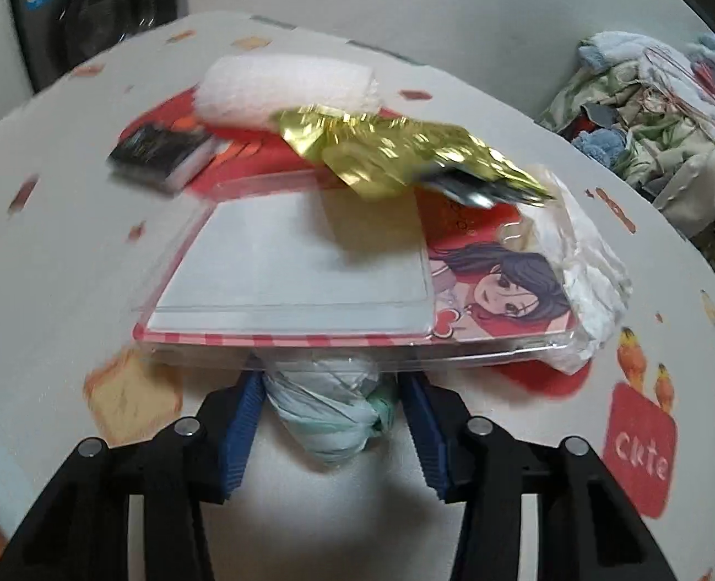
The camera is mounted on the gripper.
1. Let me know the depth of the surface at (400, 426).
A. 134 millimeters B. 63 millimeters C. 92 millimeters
A.
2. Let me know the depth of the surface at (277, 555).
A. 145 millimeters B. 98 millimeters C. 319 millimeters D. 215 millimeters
B.
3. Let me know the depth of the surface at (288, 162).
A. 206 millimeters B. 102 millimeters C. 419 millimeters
A.
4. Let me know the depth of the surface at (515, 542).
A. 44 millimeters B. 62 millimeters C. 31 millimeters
A.
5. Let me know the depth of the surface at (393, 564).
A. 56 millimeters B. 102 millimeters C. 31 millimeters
B.
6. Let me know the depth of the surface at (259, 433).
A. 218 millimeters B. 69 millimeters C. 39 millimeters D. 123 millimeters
D.
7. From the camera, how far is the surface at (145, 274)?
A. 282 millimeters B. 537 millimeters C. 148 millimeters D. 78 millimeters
C.
